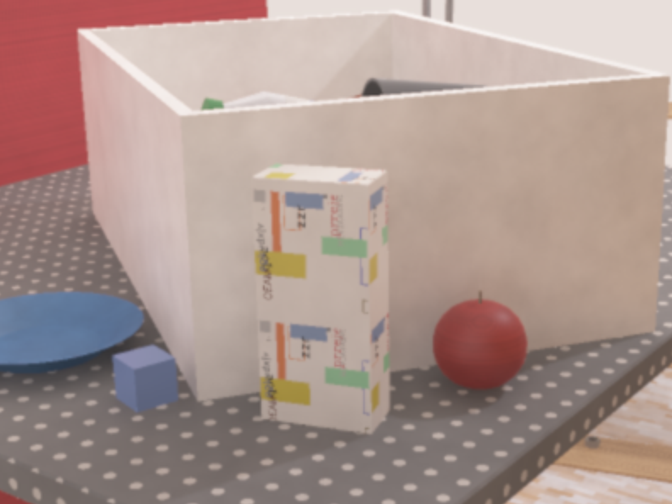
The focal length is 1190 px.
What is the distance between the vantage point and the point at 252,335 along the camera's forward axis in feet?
2.969

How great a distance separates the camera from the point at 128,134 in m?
1.094

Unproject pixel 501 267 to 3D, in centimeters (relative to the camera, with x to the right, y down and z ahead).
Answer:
(13.3, 1.2, 95.9)

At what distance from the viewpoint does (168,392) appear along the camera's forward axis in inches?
35.49

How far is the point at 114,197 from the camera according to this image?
1.239 m

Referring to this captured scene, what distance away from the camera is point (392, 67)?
1.510 metres

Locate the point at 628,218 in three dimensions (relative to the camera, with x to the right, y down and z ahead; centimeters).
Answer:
(24.1, -2.8, 98.5)

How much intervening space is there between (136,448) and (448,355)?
24.0 centimetres

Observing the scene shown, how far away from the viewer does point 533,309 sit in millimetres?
980

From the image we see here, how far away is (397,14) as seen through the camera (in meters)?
1.473

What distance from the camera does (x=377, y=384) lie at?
0.847 metres

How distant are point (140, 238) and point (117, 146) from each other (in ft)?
0.396

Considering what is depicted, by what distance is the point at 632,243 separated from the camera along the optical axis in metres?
0.993

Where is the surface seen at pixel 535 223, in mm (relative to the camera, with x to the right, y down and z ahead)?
(160, -23, 958)

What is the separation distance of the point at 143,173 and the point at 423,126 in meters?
0.269

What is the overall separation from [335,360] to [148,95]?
282mm
